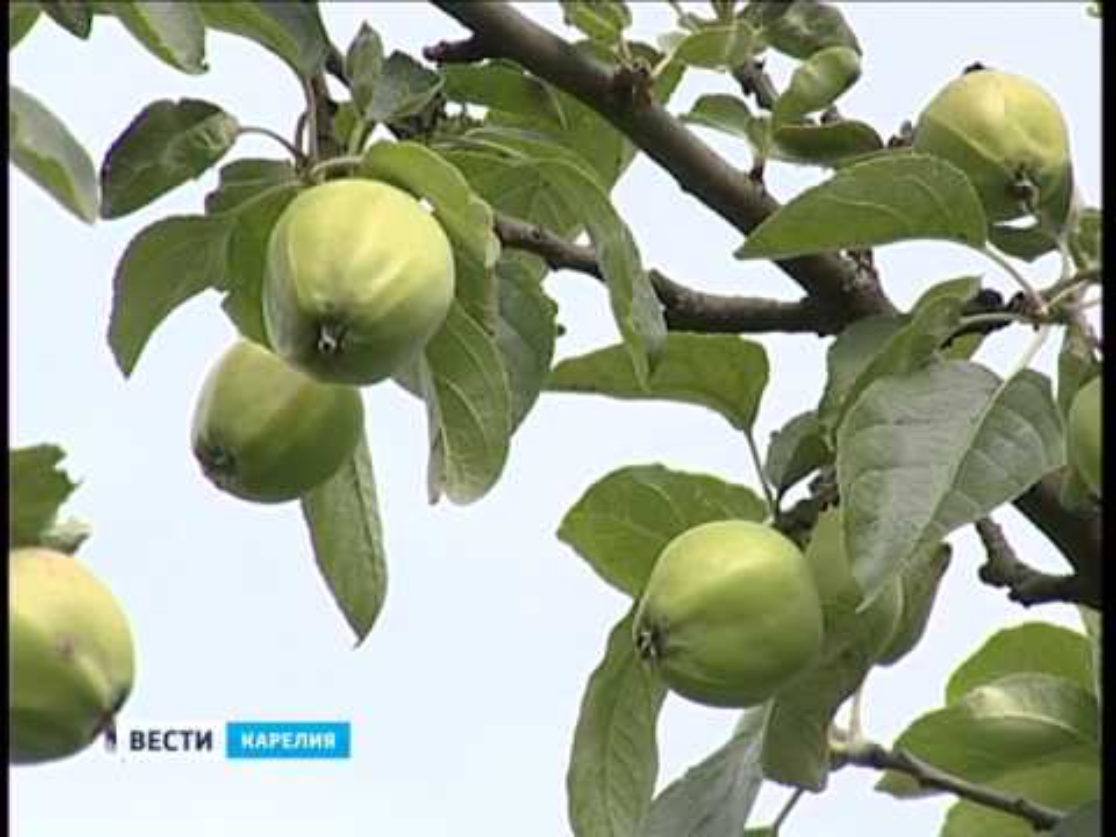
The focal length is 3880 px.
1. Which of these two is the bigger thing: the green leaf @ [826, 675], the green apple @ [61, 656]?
the green leaf
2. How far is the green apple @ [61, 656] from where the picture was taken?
95.5 cm
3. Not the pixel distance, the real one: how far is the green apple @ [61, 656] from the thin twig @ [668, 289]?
30.4 cm
